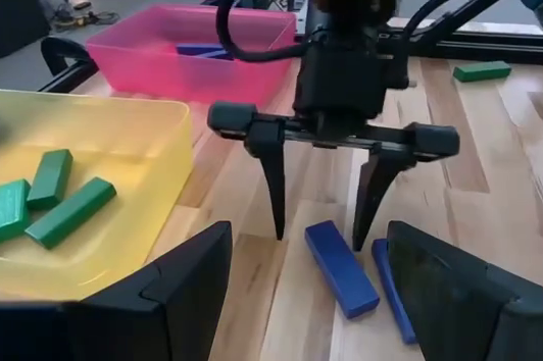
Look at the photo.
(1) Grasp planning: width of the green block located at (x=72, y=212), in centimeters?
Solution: Close to 2.6 cm.
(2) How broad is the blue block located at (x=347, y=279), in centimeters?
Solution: About 2.6 cm.
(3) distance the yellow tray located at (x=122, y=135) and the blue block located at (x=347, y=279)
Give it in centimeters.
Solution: Looks like 28.4 cm.
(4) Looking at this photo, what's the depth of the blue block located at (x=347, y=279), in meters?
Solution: That's 0.235 m.
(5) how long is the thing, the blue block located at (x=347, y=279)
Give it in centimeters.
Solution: 7.5 cm, roughly.
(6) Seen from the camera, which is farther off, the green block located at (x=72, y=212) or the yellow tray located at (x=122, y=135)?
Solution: That's the yellow tray.
